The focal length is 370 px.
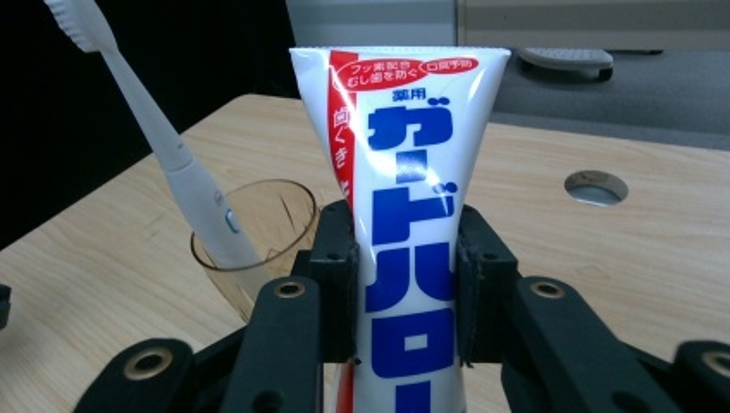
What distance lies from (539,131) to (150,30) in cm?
125.6

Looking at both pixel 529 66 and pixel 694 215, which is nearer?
pixel 694 215

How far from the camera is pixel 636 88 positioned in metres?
1.42

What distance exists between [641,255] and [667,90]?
1.51 m

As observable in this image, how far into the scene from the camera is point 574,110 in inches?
54.39

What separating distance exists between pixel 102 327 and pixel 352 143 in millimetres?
334

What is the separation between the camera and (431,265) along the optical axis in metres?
0.08

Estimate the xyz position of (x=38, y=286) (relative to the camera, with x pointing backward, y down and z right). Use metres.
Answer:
(-0.366, 0.078, -0.320)

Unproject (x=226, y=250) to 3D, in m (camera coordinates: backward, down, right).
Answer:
(-0.210, 0.024, -0.077)

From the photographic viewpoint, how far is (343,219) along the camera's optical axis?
3.62 inches

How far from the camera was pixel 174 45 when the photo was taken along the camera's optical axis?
4.094 feet

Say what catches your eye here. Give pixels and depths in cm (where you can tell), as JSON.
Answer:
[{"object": "white toothbrush", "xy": [155, 136], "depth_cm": 17.2}, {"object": "clear amber cup", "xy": [259, 250]}, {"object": "toothpaste tube", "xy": [405, 198], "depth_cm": 8.4}]

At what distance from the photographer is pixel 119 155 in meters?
1.13

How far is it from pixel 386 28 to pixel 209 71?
2.213 ft

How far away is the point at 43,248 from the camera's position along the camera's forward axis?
16.20 inches

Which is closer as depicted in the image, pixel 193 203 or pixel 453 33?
pixel 193 203

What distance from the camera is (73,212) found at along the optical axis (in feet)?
1.50

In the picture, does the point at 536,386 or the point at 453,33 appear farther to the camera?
the point at 453,33
